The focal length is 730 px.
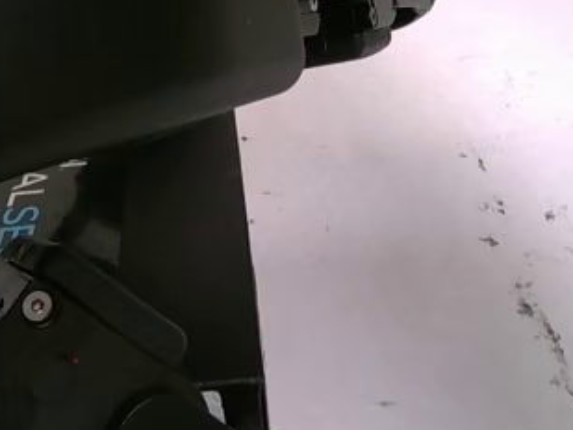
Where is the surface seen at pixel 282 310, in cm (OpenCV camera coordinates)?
(-0.1, 3.1, 23.4)

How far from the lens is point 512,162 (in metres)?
0.306

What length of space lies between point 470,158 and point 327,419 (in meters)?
0.139

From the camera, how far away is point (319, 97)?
1.026ft

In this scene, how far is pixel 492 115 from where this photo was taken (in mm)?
325

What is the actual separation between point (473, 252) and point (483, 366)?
0.158ft

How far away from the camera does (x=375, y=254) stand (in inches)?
10.15

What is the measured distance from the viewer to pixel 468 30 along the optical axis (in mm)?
367

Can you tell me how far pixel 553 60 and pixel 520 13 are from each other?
38mm

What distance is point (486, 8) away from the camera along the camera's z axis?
0.383 m

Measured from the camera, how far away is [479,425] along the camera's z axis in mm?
218

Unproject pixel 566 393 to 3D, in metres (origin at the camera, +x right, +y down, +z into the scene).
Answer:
(0.088, 0.057, 0.232)

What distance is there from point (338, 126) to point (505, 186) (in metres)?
0.071

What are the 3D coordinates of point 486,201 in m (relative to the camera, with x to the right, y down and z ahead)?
(0.077, -0.005, 0.288)

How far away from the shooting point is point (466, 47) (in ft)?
1.171

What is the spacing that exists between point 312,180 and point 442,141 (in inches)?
2.54

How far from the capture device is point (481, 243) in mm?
271
